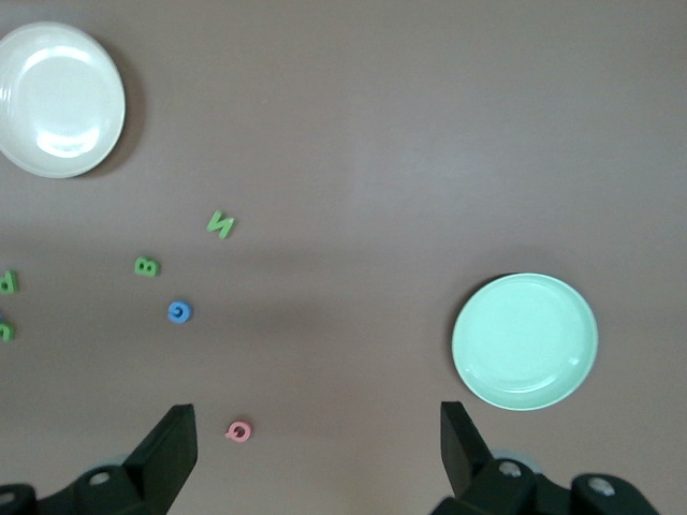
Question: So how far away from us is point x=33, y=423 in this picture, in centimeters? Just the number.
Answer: 64.5

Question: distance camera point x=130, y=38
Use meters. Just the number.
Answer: 0.565

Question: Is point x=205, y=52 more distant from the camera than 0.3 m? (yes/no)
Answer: Yes.

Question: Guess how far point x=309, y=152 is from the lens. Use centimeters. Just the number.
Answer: 57.4

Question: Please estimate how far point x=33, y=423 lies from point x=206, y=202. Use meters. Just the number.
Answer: 0.450

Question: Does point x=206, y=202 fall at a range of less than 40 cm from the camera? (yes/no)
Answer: No.

